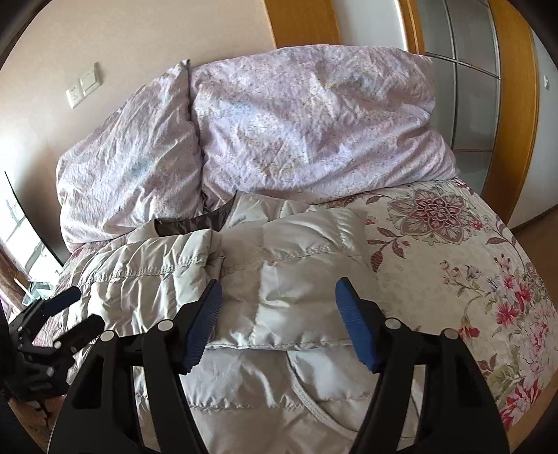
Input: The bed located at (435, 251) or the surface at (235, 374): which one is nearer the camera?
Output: surface at (235, 374)
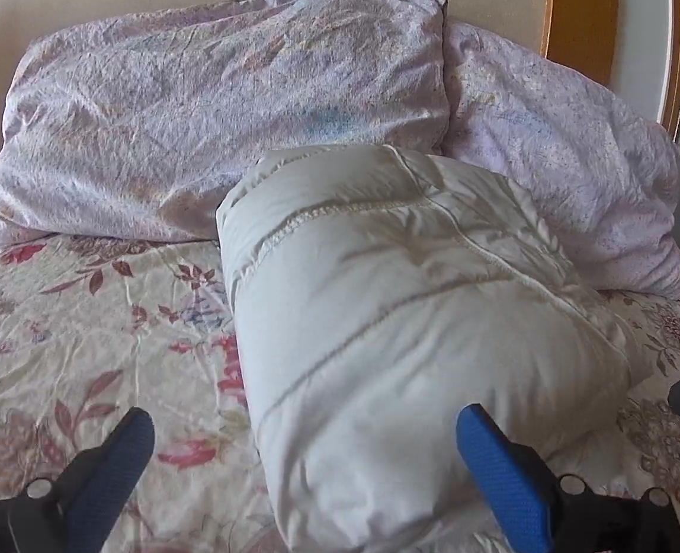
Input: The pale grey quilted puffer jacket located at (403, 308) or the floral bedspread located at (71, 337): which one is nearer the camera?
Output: pale grey quilted puffer jacket
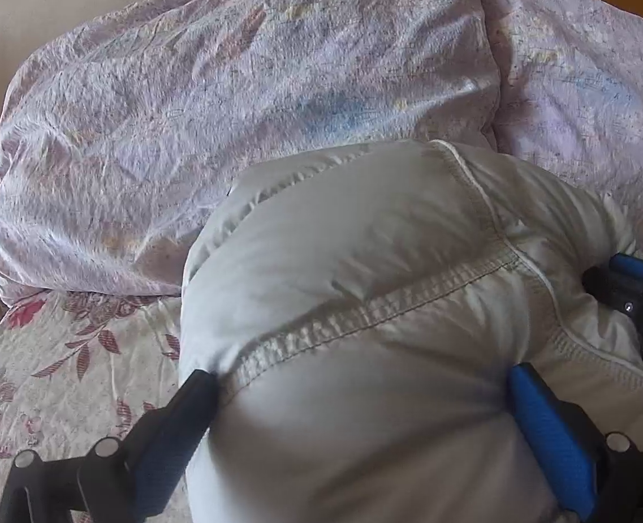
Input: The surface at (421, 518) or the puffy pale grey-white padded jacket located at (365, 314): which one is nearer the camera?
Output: surface at (421, 518)
